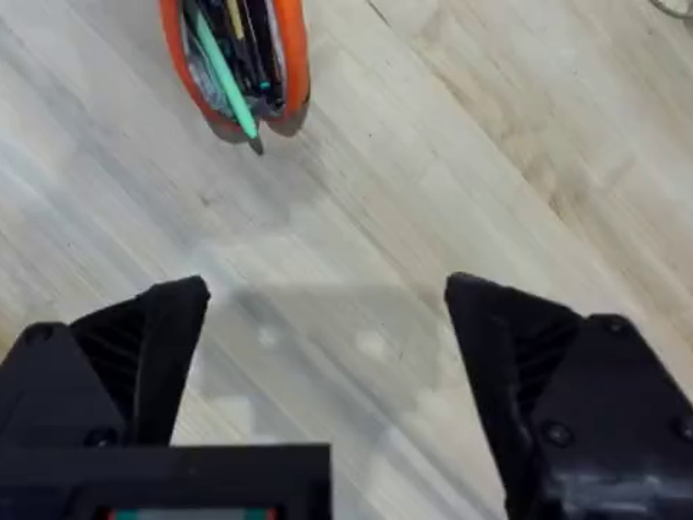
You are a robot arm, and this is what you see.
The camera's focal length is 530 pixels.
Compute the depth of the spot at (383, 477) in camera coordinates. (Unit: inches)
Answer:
approx. 17.3 in
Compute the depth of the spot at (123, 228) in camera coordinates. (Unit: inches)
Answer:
approx. 15.8 in
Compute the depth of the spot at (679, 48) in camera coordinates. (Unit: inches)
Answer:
approx. 18.9 in
